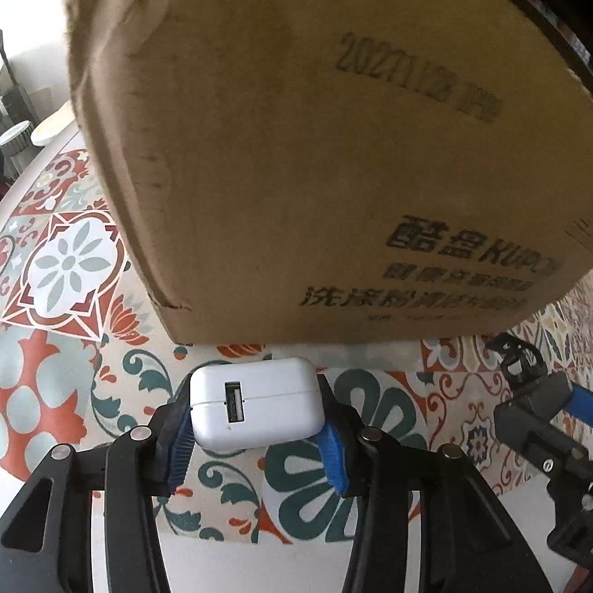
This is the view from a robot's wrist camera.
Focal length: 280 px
**Question:** How much length does the white charger have? I need it in centimetres. Return JSON.
**Answer:** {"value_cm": 4.3}

**Question:** What is the true 3D distance from the white charger @ column 267, row 402 to the cardboard box @ column 318, row 169? I need it in centimetres. Return JSON.
**Answer:** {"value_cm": 6.8}

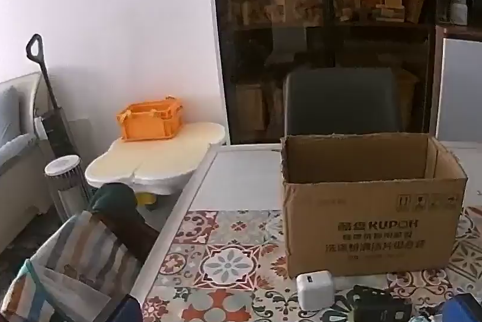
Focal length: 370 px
**Question:** What is the true 3D distance from the cardboard box @ column 367, row 202 to the orange crate @ column 156, row 119? I need it in centimetres. Return JSON.
**Answer:** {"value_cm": 144.5}

